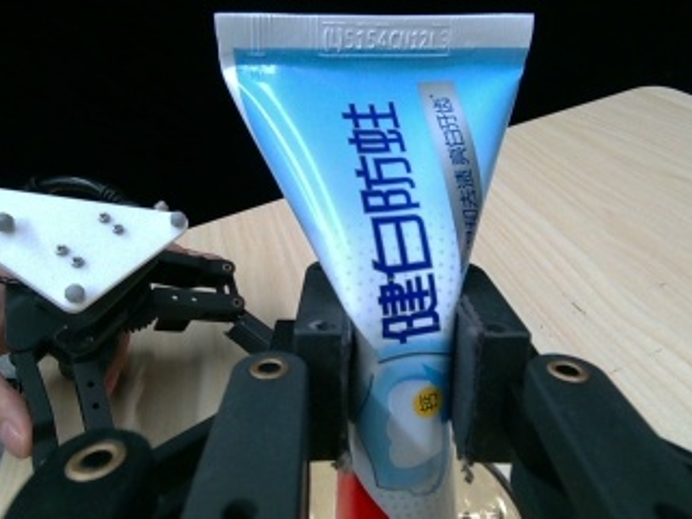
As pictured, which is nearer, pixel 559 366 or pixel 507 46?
pixel 559 366

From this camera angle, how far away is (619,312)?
0.268 metres

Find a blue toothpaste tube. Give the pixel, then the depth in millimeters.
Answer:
(379, 204), 86 millimeters

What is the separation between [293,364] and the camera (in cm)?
7.1

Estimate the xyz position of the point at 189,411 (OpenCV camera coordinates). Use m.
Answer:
(-0.090, 0.088, 0.270)

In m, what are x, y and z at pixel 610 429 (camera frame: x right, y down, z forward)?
(0.032, 0.021, 0.056)

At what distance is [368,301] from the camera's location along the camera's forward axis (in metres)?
0.083

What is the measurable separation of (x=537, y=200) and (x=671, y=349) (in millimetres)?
151

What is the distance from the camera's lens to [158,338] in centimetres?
32.1

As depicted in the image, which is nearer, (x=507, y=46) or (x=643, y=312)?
(x=507, y=46)

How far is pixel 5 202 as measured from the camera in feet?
0.549

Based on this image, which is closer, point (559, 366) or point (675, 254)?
point (559, 366)

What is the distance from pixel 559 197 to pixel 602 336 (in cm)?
13.6

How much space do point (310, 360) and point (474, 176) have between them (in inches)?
1.84

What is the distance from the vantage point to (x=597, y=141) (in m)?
0.407

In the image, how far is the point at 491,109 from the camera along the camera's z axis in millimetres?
94

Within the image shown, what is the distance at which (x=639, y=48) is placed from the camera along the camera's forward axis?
1.057 m
